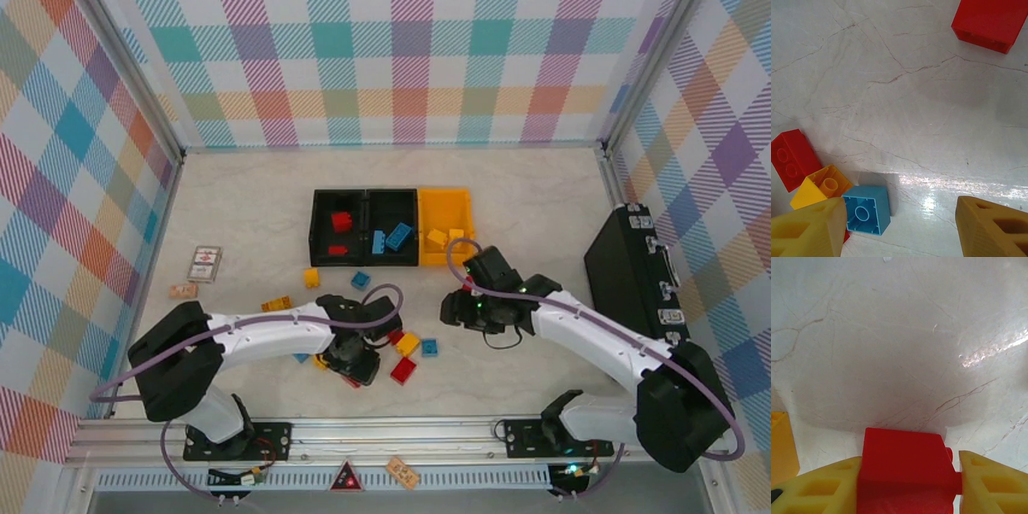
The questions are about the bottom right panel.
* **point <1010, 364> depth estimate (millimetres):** 94
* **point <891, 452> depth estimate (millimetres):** 92
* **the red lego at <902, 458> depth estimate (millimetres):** 89
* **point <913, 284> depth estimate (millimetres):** 81
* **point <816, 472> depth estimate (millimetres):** 73
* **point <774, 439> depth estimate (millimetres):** 94
